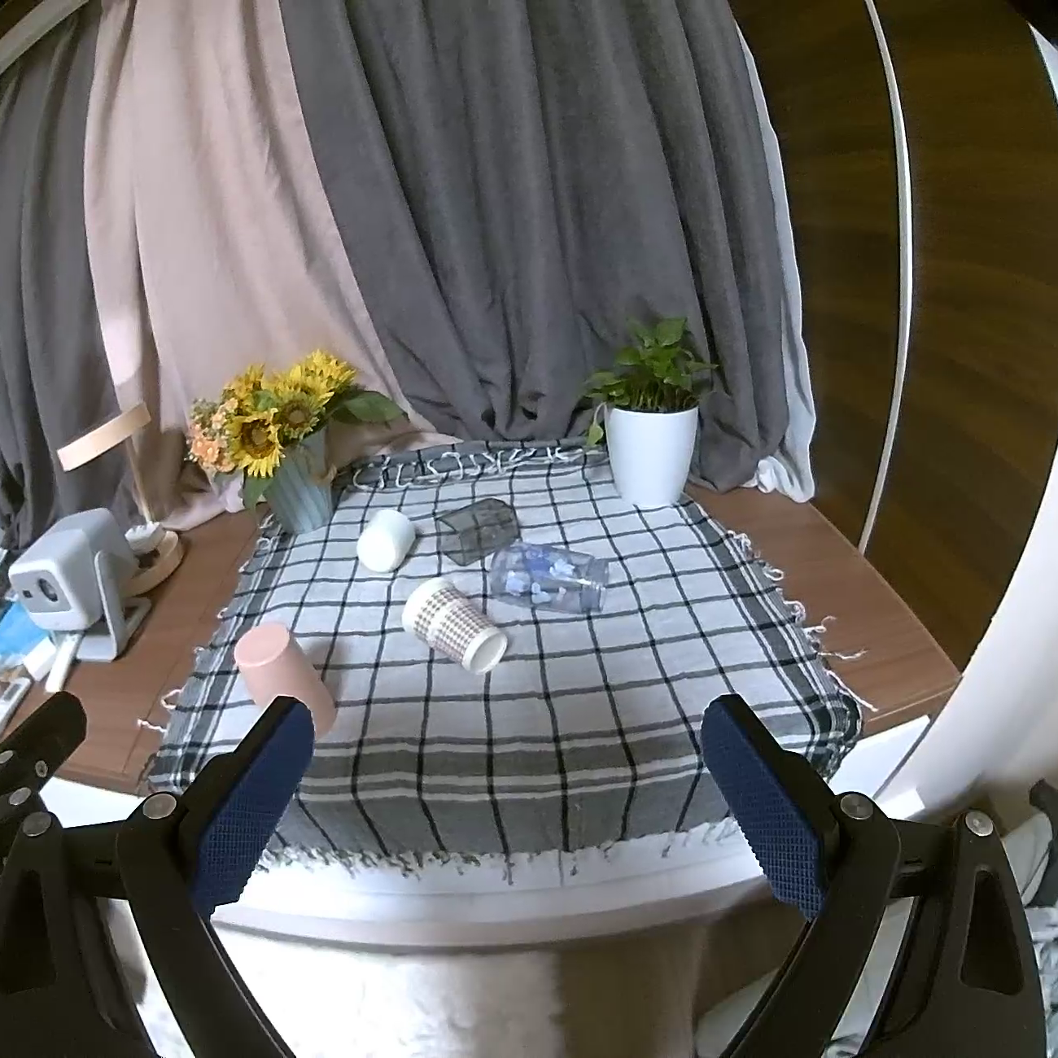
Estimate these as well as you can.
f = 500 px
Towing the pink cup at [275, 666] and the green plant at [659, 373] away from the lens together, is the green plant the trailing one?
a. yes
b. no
b. no
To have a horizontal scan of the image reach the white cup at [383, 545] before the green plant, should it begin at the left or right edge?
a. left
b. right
a. left
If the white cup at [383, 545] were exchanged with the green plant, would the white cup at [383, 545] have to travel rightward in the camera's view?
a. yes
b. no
a. yes
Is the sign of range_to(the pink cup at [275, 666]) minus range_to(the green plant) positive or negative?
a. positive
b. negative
b. negative
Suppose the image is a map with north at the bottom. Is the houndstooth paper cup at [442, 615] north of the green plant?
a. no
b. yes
b. yes
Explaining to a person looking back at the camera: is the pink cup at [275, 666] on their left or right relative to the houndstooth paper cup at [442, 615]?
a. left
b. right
b. right
